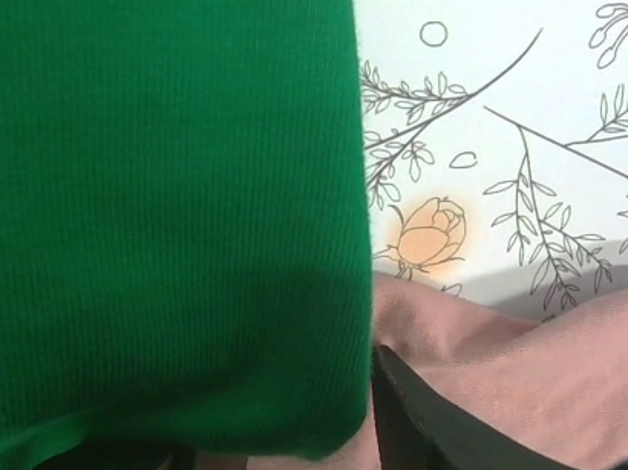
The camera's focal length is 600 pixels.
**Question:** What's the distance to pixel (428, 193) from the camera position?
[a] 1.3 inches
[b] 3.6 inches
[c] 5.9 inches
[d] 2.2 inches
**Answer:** c

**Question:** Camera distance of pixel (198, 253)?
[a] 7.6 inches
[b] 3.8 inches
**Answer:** b

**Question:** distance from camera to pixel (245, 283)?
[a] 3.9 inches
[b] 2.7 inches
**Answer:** a

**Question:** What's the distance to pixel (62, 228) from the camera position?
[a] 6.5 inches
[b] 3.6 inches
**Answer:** b

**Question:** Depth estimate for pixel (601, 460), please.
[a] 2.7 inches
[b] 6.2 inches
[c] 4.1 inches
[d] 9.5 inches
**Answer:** b

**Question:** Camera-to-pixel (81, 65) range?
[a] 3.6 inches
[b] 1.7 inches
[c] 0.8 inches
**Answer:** a

